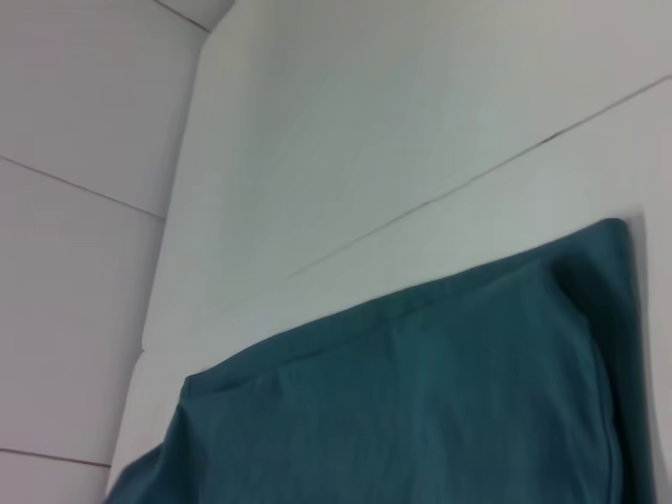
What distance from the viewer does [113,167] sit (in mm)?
974

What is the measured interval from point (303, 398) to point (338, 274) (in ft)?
0.353

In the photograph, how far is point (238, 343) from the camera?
0.661m

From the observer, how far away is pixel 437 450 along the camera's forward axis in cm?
39.1

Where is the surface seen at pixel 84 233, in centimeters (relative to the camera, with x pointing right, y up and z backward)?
(-37.1, 3.0, -92.3)

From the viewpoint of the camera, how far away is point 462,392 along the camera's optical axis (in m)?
0.389

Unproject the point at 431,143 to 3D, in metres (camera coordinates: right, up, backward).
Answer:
(0.070, 0.087, -0.501)

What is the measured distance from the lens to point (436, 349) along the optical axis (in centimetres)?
41.9

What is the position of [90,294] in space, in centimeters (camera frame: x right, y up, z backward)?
(-35.8, -5.7, -91.1)

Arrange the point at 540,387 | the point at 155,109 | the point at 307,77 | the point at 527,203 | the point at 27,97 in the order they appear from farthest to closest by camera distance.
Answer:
the point at 155,109
the point at 27,97
the point at 307,77
the point at 527,203
the point at 540,387

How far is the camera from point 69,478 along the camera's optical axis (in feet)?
2.766

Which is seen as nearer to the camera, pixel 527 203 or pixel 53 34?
pixel 527 203

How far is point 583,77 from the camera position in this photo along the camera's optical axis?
395 millimetres

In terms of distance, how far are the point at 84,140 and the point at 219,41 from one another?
28.4cm

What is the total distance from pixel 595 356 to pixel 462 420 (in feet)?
0.309

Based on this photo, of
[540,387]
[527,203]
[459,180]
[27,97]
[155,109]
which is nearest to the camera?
[540,387]

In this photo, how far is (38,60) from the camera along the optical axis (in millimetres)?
931

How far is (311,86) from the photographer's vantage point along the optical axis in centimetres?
72.0

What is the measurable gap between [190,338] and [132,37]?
549 millimetres

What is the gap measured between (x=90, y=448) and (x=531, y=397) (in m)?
0.707

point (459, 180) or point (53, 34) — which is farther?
point (53, 34)

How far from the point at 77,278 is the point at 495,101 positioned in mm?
674

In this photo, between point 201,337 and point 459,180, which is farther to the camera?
point 201,337
